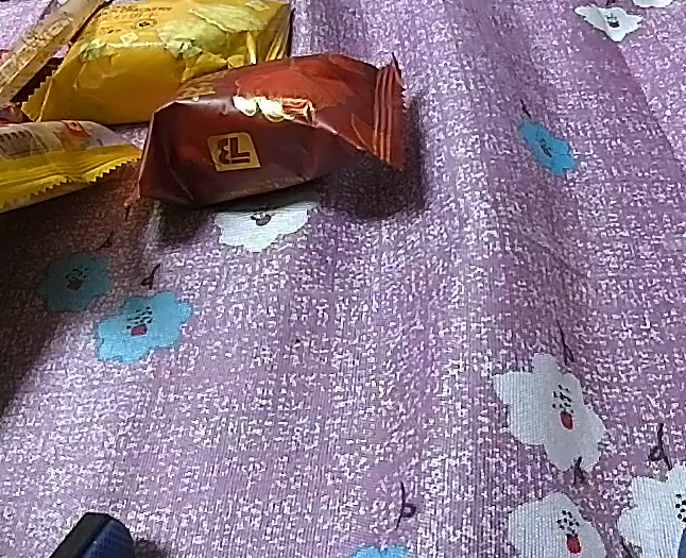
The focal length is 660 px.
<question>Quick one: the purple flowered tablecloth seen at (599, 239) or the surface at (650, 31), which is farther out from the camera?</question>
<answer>The farther one is the surface at (650, 31).</answer>
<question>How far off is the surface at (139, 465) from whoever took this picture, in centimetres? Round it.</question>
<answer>The depth is 12 centimetres.</answer>
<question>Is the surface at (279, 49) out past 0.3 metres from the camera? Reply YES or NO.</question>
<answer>NO</answer>
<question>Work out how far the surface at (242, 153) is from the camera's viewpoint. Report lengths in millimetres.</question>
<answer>Somewhere near 152 millimetres.</answer>
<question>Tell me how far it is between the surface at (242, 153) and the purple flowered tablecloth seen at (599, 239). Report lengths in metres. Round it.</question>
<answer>My estimate is 0.09 metres.</answer>
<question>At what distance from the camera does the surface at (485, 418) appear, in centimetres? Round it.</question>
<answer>It's 11 centimetres away.</answer>
